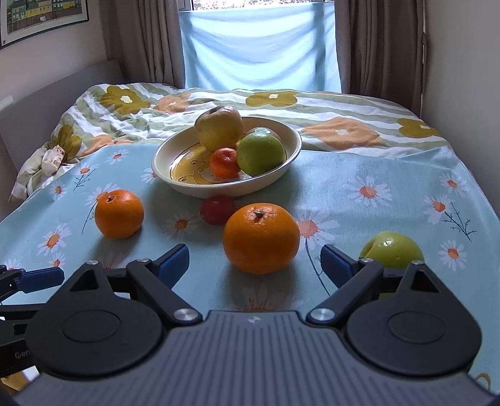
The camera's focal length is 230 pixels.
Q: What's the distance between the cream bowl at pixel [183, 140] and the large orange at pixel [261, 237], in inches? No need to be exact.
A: 10 inches
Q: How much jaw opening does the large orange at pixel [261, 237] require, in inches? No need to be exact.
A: 2 inches
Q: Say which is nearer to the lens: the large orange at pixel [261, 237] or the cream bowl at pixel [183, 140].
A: The large orange
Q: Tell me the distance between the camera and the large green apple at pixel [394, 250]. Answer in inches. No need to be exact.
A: 5 inches
